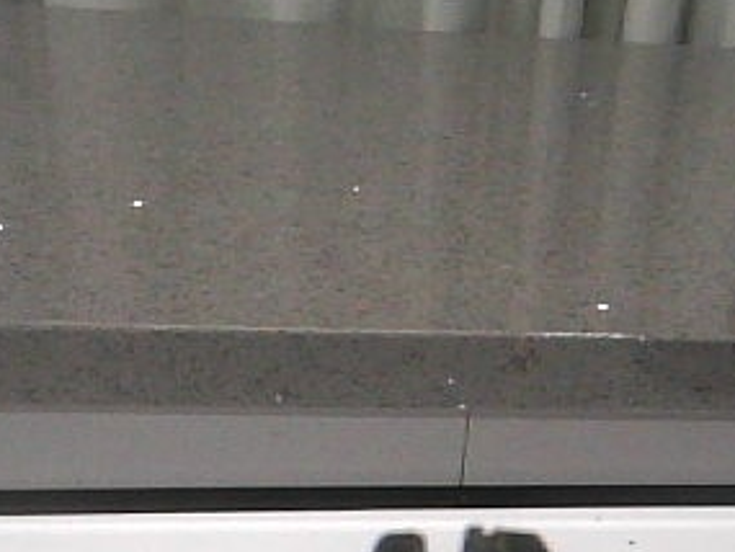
Pick the nearer of pixel <238, 6> and pixel <594, 486>.
pixel <594, 486>
Looking at this photo, what's the depth of pixel <179, 295>? A rough figure will do. Spell it out.
fifty-nine centimetres
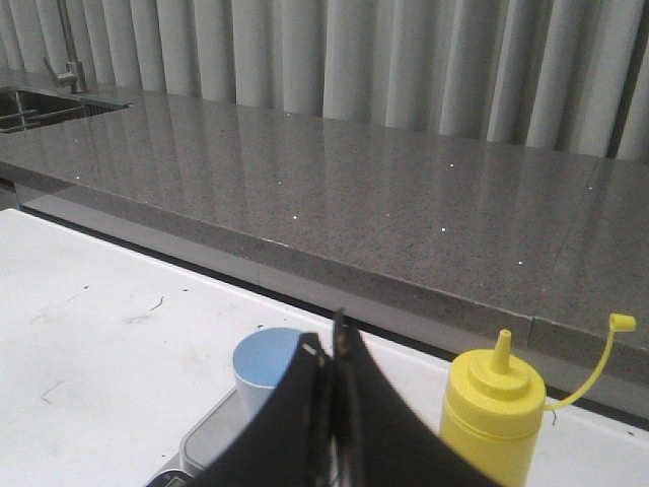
Pick the nearer of pixel <508, 37> and pixel <343, 248>.
pixel <343, 248>
Looking at this photo, what's the depth of pixel <194, 151>? A rough figure will do. Spell it out.
one hundred two centimetres
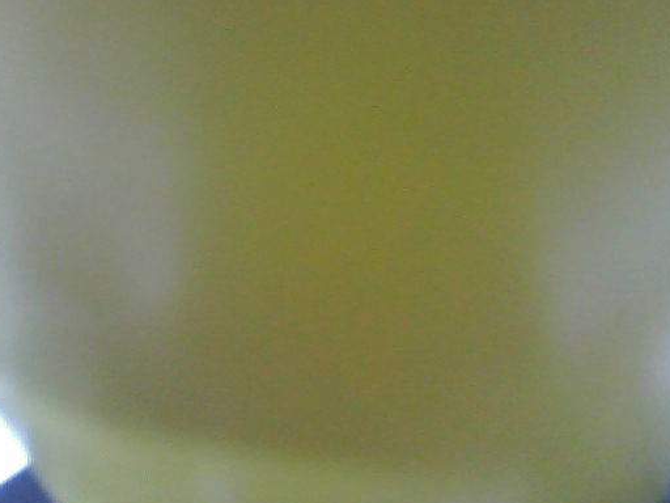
Pick the nearer of pixel <325, 480> and pixel <385, 212>.
pixel <325, 480>
Looking at this photo, what's the depth of pixel <64, 160>? A rough figure will do. Spell it out.
twenty centimetres
